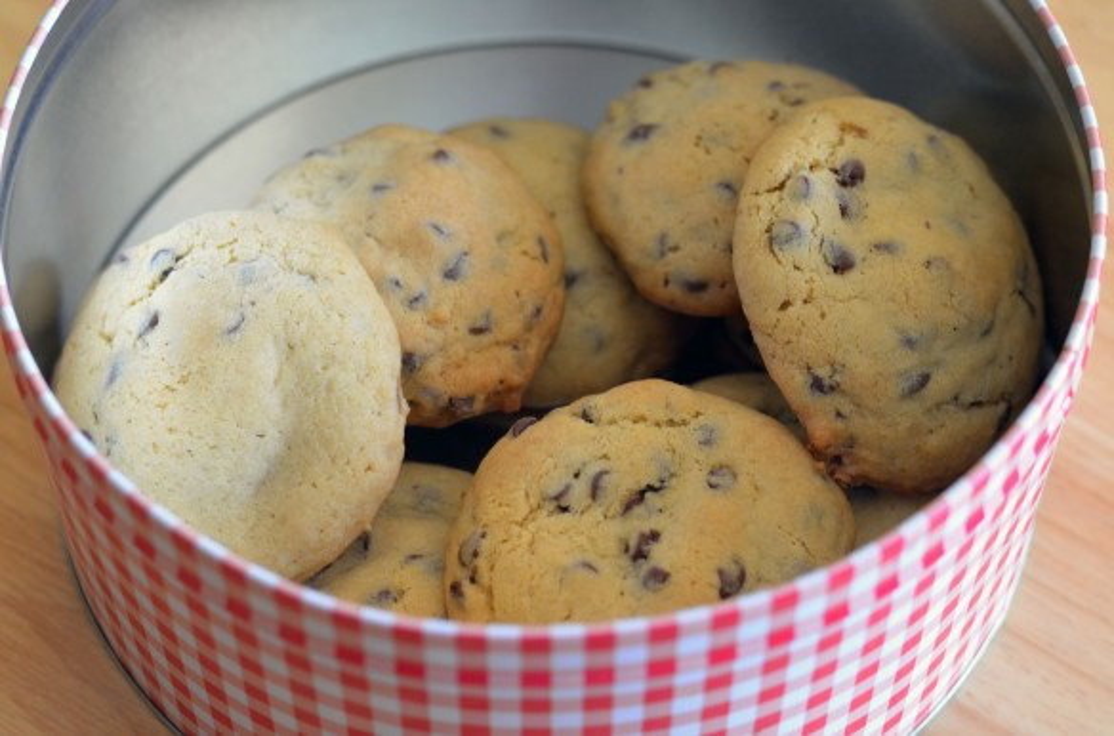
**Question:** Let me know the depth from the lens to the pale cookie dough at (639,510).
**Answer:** I'd say 40.1 cm.

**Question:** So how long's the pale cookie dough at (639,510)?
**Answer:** I'd guess 7.0 cm.

